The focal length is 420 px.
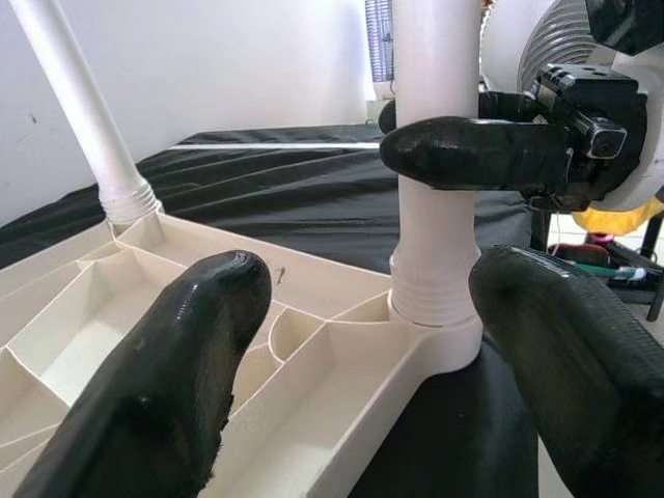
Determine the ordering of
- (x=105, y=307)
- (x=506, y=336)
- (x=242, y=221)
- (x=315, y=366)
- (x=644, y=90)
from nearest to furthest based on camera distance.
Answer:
(x=506, y=336) < (x=644, y=90) < (x=315, y=366) < (x=105, y=307) < (x=242, y=221)

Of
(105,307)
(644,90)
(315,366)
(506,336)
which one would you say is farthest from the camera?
(105,307)

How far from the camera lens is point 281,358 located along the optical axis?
0.774 feet

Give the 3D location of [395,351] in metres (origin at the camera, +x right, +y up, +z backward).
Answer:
(0.032, -0.054, -0.227)

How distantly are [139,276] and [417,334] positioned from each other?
0.242 m

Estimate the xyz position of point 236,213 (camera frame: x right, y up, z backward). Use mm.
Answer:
(-117, 44, -492)

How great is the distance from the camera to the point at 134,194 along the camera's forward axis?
395 millimetres

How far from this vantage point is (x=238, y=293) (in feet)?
0.271

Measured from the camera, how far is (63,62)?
1.145 feet

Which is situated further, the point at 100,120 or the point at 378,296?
the point at 100,120

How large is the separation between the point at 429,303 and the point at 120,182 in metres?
0.313

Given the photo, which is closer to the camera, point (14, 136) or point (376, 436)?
point (376, 436)

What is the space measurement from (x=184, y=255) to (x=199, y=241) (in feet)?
0.074

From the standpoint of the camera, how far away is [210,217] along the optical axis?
484 mm

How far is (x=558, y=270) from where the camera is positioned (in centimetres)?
7.6

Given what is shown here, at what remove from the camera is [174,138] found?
0.803m

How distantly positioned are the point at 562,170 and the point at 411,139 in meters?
0.063

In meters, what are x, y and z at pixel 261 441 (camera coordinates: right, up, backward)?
(-0.035, -0.091, -0.200)

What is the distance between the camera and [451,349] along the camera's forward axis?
0.223m

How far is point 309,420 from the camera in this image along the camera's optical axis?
0.689ft

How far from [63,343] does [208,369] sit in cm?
28.5

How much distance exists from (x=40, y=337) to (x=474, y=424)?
277 millimetres
